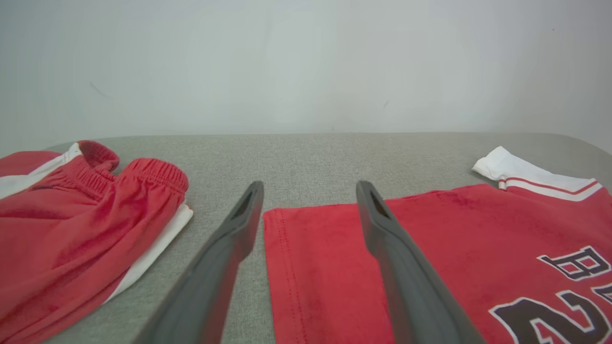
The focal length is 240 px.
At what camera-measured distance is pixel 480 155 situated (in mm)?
343

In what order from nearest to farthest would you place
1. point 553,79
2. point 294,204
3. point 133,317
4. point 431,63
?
point 133,317 < point 294,204 < point 431,63 < point 553,79

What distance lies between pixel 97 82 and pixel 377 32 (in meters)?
0.506

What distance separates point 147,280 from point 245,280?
6.5 centimetres

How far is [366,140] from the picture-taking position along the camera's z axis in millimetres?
354

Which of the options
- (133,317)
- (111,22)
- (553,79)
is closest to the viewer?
(133,317)

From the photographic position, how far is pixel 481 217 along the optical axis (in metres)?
0.206

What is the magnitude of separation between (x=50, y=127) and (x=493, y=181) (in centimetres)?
72.2

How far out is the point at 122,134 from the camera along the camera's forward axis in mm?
445

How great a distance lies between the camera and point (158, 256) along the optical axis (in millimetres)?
166

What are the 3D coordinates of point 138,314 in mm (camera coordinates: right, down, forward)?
(-100, 91, 136)

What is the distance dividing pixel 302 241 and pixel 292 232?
0.034 ft

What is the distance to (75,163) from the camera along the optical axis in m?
0.194

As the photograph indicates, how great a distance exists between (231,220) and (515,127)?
32.37 inches

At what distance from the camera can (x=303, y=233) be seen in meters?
0.186

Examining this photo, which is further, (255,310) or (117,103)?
(117,103)

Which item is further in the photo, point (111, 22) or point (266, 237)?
point (111, 22)

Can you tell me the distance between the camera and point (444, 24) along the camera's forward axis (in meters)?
0.438

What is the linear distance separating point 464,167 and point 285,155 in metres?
0.239

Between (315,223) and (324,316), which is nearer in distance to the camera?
(324,316)

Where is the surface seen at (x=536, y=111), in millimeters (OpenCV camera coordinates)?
(628, -145, 601)

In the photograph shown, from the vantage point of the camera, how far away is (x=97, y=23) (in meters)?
0.345

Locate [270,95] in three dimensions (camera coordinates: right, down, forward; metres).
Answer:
(-0.065, -0.135, 0.458)
